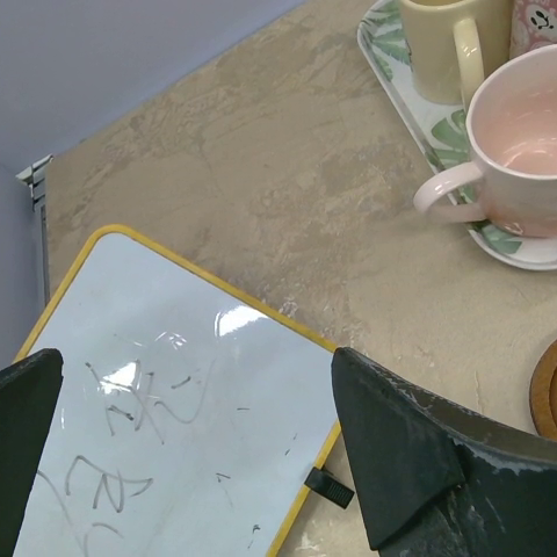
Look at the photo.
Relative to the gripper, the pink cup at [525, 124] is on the right.
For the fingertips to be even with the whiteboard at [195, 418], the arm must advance 5.3 centimeters.
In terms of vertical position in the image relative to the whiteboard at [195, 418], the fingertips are further up.
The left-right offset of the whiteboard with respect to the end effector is 0.8 centimeters to the left.
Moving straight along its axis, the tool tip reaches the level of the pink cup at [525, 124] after 19.9 centimeters.
